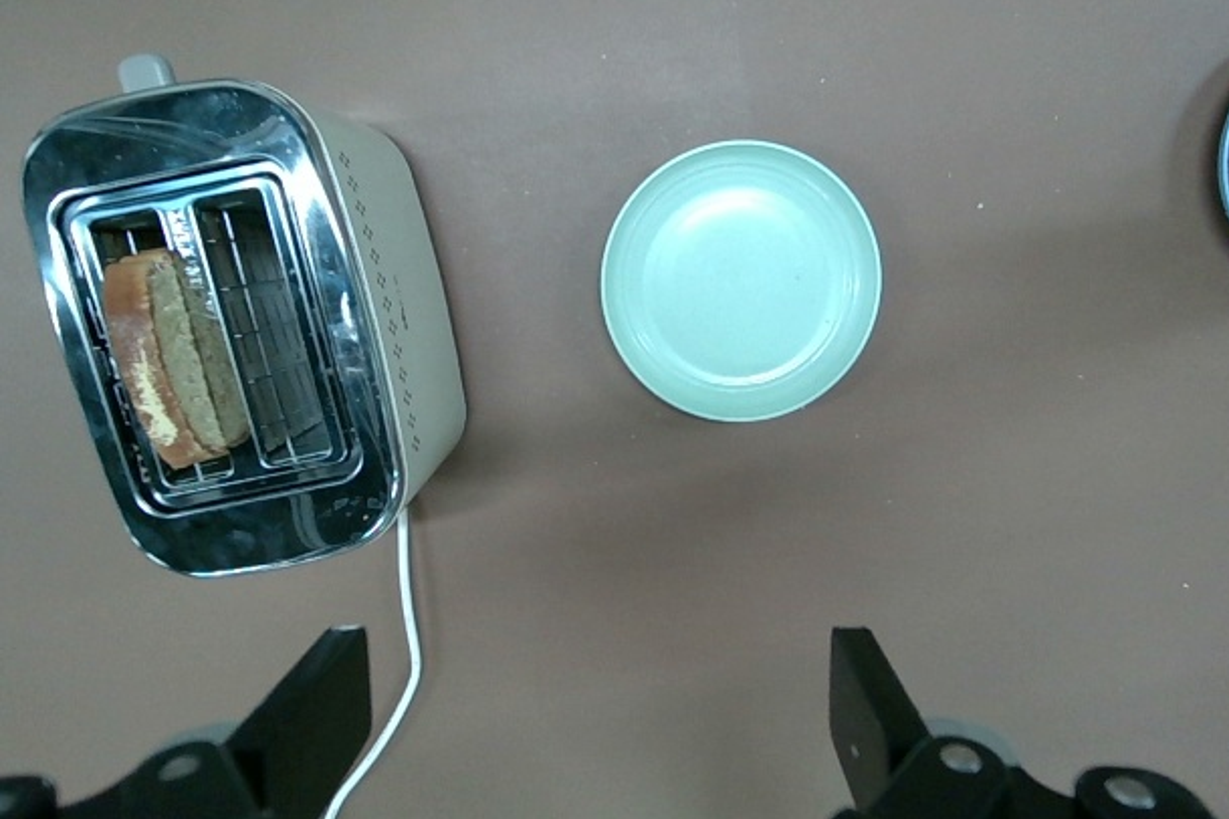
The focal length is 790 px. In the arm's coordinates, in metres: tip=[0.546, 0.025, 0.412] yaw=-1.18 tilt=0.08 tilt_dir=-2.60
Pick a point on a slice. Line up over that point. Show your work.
Slice: at (164, 329)
Going straight down, the gripper lands at: (630, 339)
Gap right in the picture ~ -0.208 m
Gap up in the picture ~ 0.042 m
Picture right, in the arm's axes = (cos(yaw), sin(yaw)) = (cos(-1.18), sin(-1.18)) = (0.381, -0.925)
Picture up, in the arm's axes = (-sin(yaw), cos(yaw)) = (0.925, 0.381)
Move = gap right * picture right + gap up * picture up = -0.208 * (0.381, -0.925) + 0.042 * (0.925, 0.381) = (-0.040, 0.208) m
New position = tip + move = (0.546, 0.025) + (-0.040, 0.208) = (0.506, 0.233) m
Length of the move = sqrt((-0.040)**2 + 0.208**2) = 0.212 m
Already lined up (within 0.02 m)? 0.212 >= 0.02, so no
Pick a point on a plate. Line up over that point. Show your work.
Plate: at (741, 277)
Going straight down, the gripper lands at: (630, 339)
Gap right in the picture ~ 0.082 m
Gap up in the picture ~ 0.041 m
Picture right, in the arm's axes = (cos(yaw), sin(yaw)) = (cos(-1.18), sin(-1.18)) = (0.381, -0.925)
Picture up, in the arm's axes = (-sin(yaw), cos(yaw)) = (0.925, 0.381)
Move = gap right * picture right + gap up * picture up = 0.082 * (0.381, -0.925) + 0.041 * (0.925, 0.381) = (0.069, -0.060) m
New position = tip + move = (0.546, 0.025) + (0.069, -0.060) = (0.615, -0.035) m
Length of the move = sqrt(0.069**2 + (-0.060)**2) = 0.091 m
Already lined up (within 0.02 m)? 0.091 >= 0.02, so no
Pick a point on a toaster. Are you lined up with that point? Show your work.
Toaster: at (285, 206)
Going straight down, the gripper lands at: (630, 339)
Gap right in the picture ~ -0.164 m
Gap up in the picture ~ 0.097 m
Picture right, in the arm's axes = (cos(yaw), sin(yaw)) = (cos(-1.18), sin(-1.18)) = (0.381, -0.925)
Picture up, in the arm's axes = (-sin(yaw), cos(yaw)) = (0.925, 0.381)
Move = gap right * picture right + gap up * picture up = -0.164 * (0.381, -0.925) + 0.097 * (0.925, 0.381) = (0.027, 0.189) m
New position = tip + move = (0.546, 0.025) + (0.027, 0.189) = (0.573, 0.214) m
Length of the move = sqrt(0.027**2 + 0.189**2) = 0.191 m
Lined up (within 0.02 m)? 0.191 >= 0.02, so no
